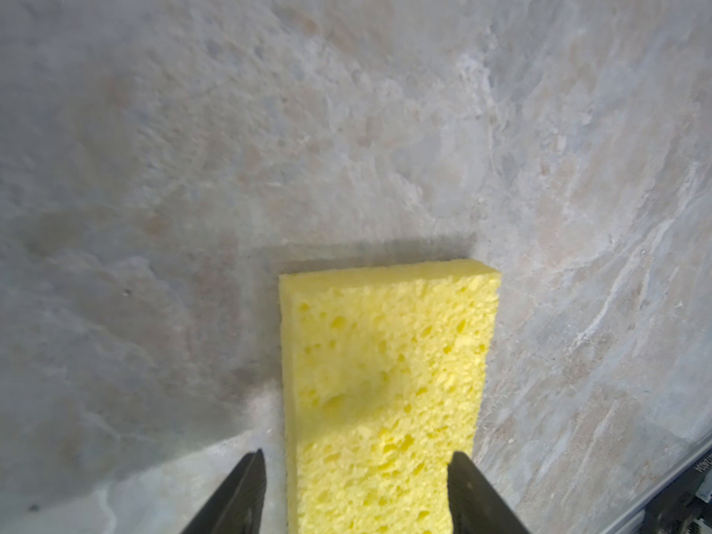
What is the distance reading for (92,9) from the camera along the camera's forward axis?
0.227 feet

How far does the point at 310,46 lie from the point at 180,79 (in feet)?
0.109

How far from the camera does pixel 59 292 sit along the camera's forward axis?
0.077m

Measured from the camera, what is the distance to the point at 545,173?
5.35 inches

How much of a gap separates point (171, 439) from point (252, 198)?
0.071 meters

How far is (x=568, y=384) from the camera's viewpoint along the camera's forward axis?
18.4 centimetres

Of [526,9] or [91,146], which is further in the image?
[526,9]

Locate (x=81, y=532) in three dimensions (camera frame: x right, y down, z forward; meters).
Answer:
(-0.080, 0.072, 0.090)

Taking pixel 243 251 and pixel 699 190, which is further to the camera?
pixel 699 190

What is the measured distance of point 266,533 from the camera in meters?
0.118

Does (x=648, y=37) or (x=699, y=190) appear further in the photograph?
(x=699, y=190)

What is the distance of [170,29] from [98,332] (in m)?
0.069

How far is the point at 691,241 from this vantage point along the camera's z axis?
0.204m

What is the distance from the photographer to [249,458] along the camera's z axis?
0.275 ft

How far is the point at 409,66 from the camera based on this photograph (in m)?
0.101

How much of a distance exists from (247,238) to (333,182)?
0.096 ft

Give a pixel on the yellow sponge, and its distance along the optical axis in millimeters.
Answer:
(386,412), 107 millimeters

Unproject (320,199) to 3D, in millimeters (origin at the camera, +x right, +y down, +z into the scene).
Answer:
(-11, -18, 98)
